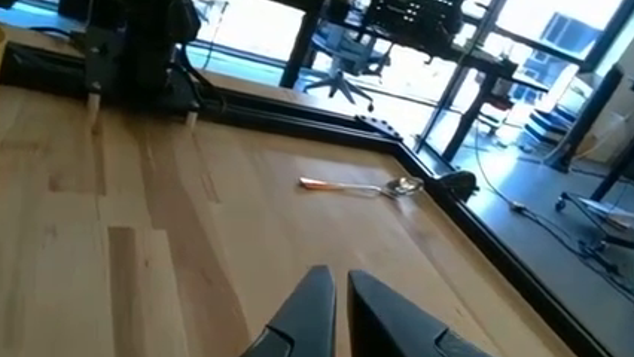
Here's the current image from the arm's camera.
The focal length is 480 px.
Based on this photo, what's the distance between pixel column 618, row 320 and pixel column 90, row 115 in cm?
278 centimetres
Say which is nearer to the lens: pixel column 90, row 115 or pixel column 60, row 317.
pixel column 60, row 317
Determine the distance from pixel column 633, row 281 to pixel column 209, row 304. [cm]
330 centimetres
